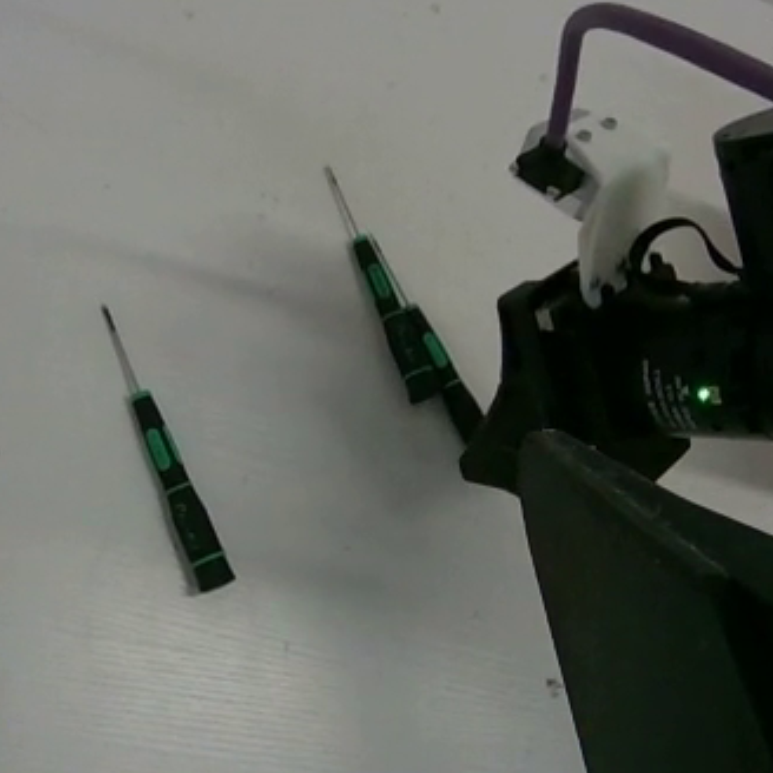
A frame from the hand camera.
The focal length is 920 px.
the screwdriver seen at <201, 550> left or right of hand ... left
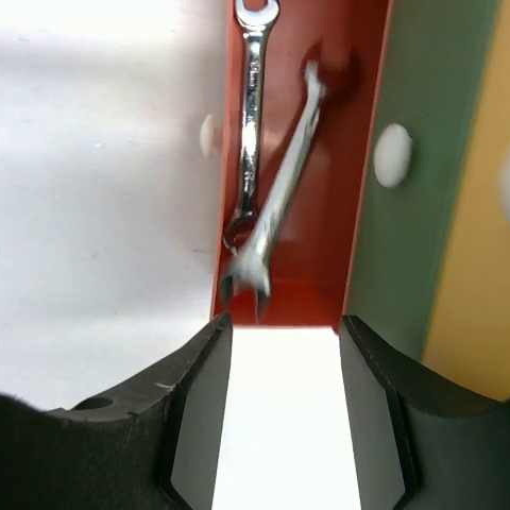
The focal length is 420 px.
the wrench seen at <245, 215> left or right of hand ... left
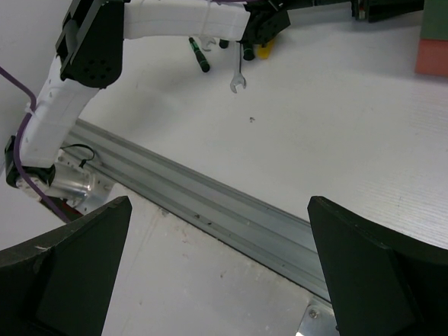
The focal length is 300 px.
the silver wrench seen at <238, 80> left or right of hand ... right
